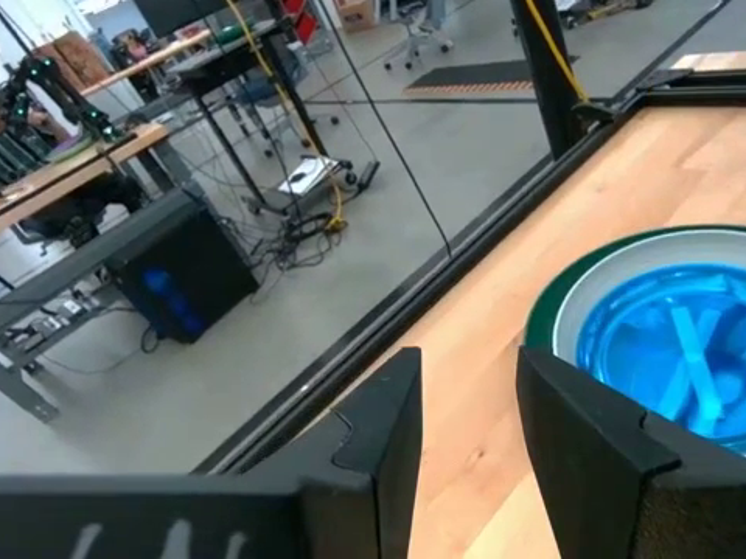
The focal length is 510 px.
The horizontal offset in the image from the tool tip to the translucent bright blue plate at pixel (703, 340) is 195 mm to the right.
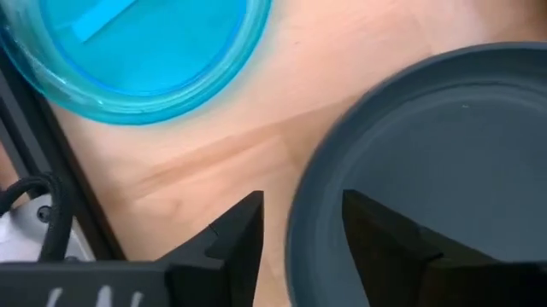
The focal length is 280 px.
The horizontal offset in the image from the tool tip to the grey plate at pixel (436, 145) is 78 mm to the right.
